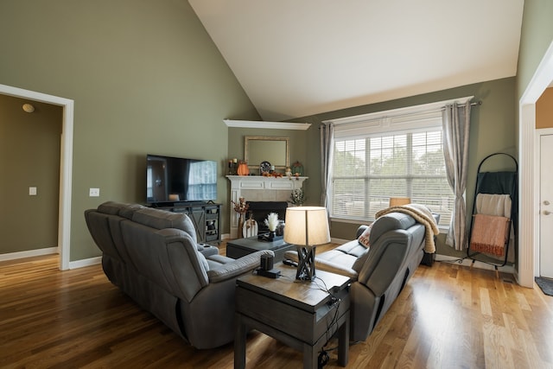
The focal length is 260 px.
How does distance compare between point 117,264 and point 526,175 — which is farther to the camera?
point 526,175

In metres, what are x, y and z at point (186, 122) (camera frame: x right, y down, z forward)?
(-1.77, -1.22, 5.03)

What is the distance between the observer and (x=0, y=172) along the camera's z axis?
3.93m

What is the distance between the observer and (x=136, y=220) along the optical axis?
6.77 feet

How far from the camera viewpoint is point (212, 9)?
4.64m

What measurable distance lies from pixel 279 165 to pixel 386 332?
4.20m

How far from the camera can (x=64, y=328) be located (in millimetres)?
2143

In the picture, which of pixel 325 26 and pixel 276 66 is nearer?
pixel 325 26

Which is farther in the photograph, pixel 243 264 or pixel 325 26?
pixel 325 26

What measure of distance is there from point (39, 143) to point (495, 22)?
6960mm

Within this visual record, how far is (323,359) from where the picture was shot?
176 centimetres

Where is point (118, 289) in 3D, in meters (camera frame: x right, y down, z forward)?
(-1.82, 1.21, 2.96)

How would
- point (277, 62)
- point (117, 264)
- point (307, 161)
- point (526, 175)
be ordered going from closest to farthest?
point (117, 264)
point (526, 175)
point (277, 62)
point (307, 161)

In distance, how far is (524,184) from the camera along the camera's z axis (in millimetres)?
3195

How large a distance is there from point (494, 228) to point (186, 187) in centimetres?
491

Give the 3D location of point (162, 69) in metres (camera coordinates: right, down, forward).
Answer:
(-2.06, -2.07, 4.61)

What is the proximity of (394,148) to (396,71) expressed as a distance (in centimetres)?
133

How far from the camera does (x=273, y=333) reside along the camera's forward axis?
1.55 metres

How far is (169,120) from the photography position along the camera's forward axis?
4.77 metres

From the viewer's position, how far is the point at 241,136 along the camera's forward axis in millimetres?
5832

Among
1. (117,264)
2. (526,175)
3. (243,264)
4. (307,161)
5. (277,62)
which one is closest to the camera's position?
(243,264)

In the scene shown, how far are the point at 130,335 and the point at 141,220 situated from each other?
93cm

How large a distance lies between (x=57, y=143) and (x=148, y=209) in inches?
145
